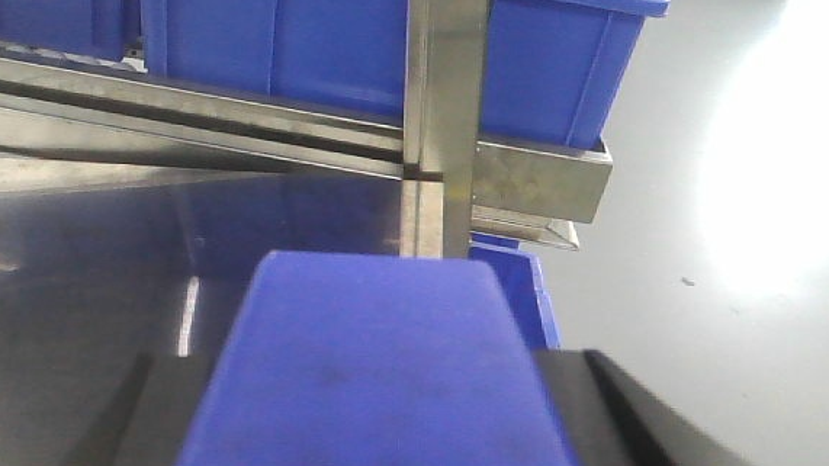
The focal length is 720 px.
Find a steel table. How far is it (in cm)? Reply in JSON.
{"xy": [37, 318], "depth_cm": 45.6}
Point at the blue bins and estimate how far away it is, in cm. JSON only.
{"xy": [298, 12], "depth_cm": 64.0}
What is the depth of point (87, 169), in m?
0.634
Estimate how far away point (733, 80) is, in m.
2.792
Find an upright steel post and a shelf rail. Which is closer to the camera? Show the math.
Upright steel post: pixel (449, 26), depth ≈ 55.6 cm
Shelf rail: pixel (196, 115), depth ≈ 67.2 cm
Depths: 55.6 < 67.2
Closer to the camera: upright steel post
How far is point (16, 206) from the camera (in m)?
0.578
